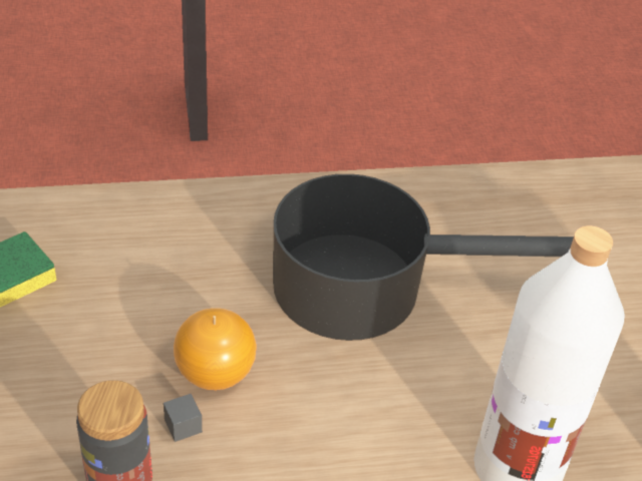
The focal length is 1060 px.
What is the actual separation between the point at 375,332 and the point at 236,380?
6.82 inches

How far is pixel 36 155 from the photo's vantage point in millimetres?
2630

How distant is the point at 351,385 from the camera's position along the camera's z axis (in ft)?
3.62

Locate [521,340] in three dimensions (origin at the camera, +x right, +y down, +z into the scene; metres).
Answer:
(0.167, 0.084, 0.885)

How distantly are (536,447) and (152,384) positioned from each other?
394 millimetres

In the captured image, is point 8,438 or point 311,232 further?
point 311,232

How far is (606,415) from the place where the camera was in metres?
1.09

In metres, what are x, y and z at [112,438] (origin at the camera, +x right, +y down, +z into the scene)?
(-0.179, 0.170, 0.909)

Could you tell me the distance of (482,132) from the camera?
110.44 inches

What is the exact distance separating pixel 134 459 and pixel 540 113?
2.15 metres

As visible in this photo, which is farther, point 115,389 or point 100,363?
point 100,363

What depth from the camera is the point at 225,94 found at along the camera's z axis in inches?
112.52

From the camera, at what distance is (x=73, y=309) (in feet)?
3.79

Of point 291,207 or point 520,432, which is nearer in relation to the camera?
point 520,432

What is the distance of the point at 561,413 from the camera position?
91.2 centimetres

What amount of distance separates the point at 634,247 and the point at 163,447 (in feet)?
2.03

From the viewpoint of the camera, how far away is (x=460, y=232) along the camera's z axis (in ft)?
4.20

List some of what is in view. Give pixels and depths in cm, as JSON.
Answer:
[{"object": "pot", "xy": [366, 247], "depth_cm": 124.7}, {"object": "bottle", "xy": [552, 365], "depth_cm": 87.2}, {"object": "block", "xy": [183, 417], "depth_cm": 102.5}, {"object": "jar", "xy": [113, 433], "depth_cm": 90.4}]
